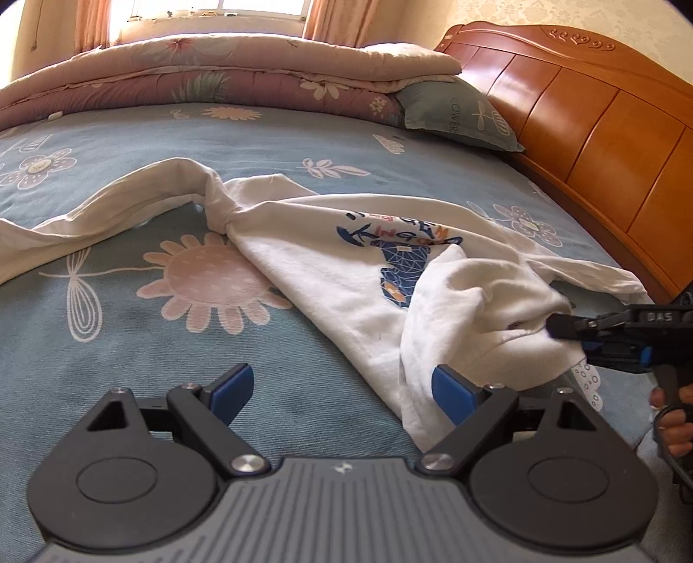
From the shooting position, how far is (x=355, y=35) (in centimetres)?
180.9

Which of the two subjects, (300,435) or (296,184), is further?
(296,184)

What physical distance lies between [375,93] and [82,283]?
97.0cm

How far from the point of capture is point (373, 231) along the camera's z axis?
346mm

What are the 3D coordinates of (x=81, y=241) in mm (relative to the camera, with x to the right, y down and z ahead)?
(-262, -52, 241)

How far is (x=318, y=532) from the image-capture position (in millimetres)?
42

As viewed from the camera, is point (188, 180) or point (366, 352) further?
point (188, 180)

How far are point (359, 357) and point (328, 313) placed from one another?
1.71 inches

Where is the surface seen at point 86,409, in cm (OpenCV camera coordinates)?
(-16.8, 7.6, 15.2)

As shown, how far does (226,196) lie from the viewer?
1.011ft

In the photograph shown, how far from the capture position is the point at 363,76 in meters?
0.841

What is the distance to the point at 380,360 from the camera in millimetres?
230

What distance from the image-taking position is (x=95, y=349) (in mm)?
183

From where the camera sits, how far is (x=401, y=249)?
352 mm

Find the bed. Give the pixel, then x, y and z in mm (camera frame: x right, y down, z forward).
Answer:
[130, 347], at (-155, 39, 196)

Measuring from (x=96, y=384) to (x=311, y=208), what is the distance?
265 millimetres

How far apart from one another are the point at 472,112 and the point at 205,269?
944 millimetres

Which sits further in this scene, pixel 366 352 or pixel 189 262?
pixel 189 262
